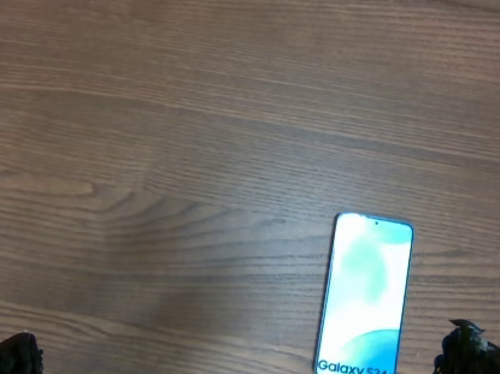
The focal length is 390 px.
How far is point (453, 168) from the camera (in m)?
0.389
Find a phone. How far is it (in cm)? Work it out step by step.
Location: (362, 324)
Opposite edges: (326, 295), (402, 306)
Size in pixels = √((402 - 326)² + (306 - 295)²) = 77 px
Actual size ≈ 7.3 cm
Depth = focal length · actual size / size in pixels = 390 · 7.3 / 77 = 37.0 cm
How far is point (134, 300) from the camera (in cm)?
36.6
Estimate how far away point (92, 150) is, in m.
0.377
